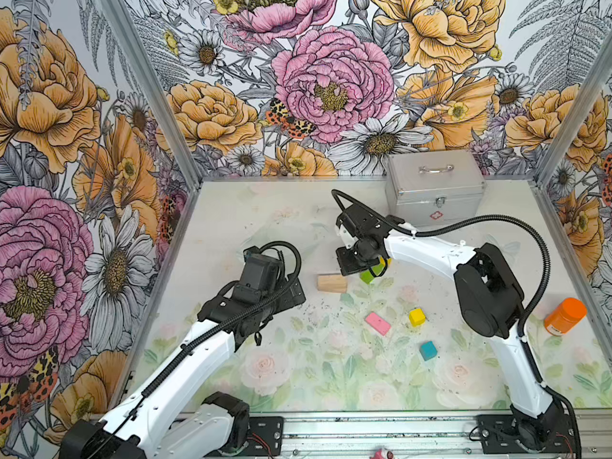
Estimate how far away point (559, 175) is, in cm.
119.1
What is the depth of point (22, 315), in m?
0.622
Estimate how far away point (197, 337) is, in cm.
53.0
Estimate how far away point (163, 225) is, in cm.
107.8
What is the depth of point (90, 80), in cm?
78.2
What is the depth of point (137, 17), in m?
0.872
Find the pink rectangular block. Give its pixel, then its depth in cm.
(382, 326), 90.5 cm
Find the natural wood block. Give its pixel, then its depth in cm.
(324, 282), 94.9 cm
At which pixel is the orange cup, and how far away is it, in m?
(564, 317), 0.831 m
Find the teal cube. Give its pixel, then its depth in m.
(427, 349), 0.876 m
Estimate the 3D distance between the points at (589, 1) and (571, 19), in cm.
4.8
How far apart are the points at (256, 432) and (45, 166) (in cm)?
65.6
